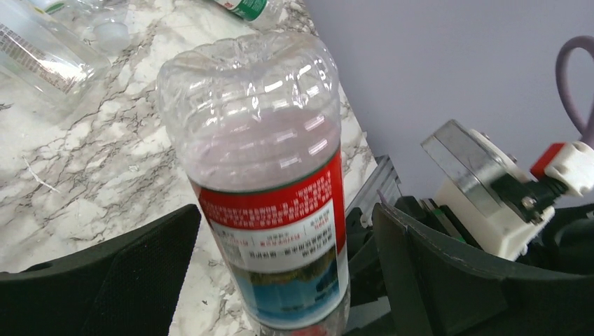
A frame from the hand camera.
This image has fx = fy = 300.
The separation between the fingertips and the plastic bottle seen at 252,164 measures 0.056 m.
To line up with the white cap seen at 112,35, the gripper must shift left.
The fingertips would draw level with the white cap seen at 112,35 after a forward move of 0.232 m.
